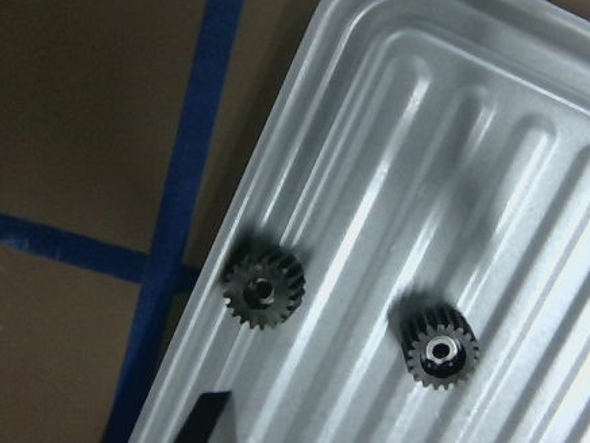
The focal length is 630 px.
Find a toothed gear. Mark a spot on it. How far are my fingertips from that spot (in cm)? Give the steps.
Where the fingertips would meet: at (421, 403), depth: about 16.0 cm
Toothed gear: at (262, 292), depth: about 17.7 cm
Forward = object depth - fingertip depth = 17.7 - 16.0 = 1.7 cm
Right of the fingertips: about -4.4 cm
Down from the fingertips: about -2.5 cm
Total distance = sqrt(forward^2 + right^2 + down^2) = sqrt(1.7^2 + (-4.4)^2 + (-2.5)^2) = 5.3 cm
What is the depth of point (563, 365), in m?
0.192
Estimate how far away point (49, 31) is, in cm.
17.6
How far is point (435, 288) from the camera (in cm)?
18.7
